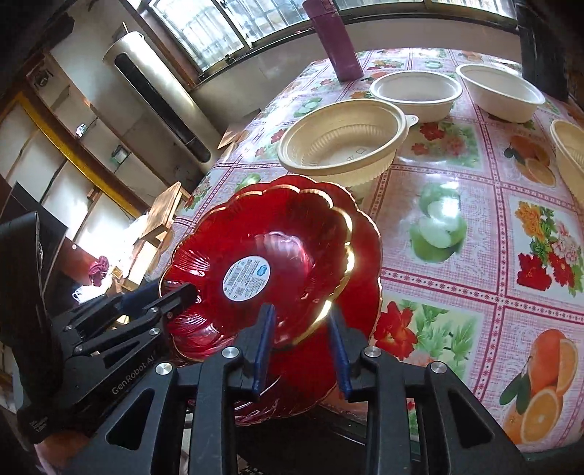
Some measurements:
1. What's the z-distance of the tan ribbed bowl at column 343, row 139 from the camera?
The tan ribbed bowl at column 343, row 139 sits about 0.266 meters away.
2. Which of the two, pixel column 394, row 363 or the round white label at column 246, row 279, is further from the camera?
My answer is the round white label at column 246, row 279.
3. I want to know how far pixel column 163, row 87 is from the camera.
It's 1.155 meters away.
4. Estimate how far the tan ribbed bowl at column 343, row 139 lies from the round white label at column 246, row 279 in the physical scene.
0.216 meters
